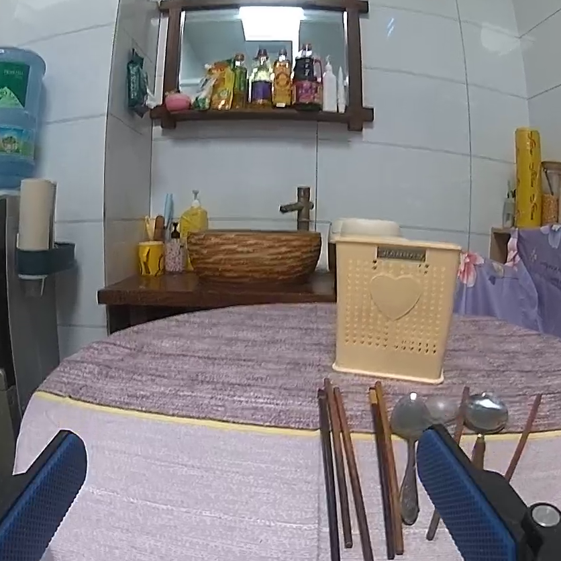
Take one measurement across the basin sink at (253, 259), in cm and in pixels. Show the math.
Physical span: about 13.0 cm
Endpoints: (253, 231), (253, 282)
Span in the image = 282 - 231 = 51 px
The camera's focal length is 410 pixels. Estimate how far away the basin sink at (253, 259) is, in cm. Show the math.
Distance from the camera = focal length * physical span / span in the image = 410 * 13.0 / 51 = 104.5 cm
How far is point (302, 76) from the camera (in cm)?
120.4
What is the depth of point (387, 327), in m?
0.441
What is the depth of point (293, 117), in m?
1.295
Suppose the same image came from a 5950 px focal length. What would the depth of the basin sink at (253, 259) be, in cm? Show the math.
Distance from the camera = focal length * physical span / span in the image = 5950 * 13.0 / 51 = 1516.7 cm
